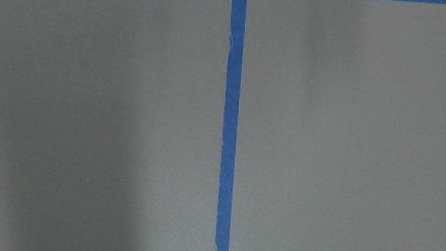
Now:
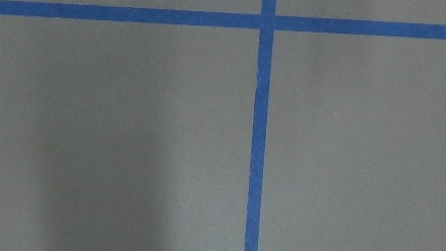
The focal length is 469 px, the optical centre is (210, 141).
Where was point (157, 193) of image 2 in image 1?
[125, 164]
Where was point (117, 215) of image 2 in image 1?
[83, 188]
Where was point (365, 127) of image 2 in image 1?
[342, 95]
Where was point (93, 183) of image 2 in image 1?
[57, 154]
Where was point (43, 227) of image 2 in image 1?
[3, 200]
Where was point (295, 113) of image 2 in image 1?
[269, 80]
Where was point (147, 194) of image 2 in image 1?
[115, 166]
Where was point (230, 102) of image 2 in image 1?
[201, 67]
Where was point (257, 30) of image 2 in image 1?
out of view
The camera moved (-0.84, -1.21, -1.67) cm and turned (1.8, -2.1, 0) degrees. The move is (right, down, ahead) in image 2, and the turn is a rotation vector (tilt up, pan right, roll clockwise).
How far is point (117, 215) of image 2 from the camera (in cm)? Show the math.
Match in image 1: (83, 188)
Lens distortion: small
With the camera's turn undone = (83, 188) rotated by (-1.8, 2.1, 0) degrees = (101, 202)
Shift in x = 101 - 117 = -16 px
Pixels from centre = 101 - 210 = -109 px
Depth = (focal length × move right - pixels from centre × move ahead) / shift = (469 × (-0.84) - (-109) × (-1.67)) / (-16) = (-393.96 - 182.03) / (-16) = -575.99 / (-16) = 36.0 cm
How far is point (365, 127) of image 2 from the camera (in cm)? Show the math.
Match in image 1: (342, 95)
Lens distortion: small
With the camera's turn undone = (342, 95) rotated by (-1.8, 2.1, 0) degrees = (360, 109)
Shift in y = 109 - 127 = -18 px
Pixels from centre = 109 - 141 = -32 px
Depth = (focal length × move down - pixels from centre × move ahead) / shift = (469 × (-1.21) - (-32) × (-1.67)) / (-18) = (-567.49 - 53.44) / (-18) = -620.93 / (-18) = 34.5 cm
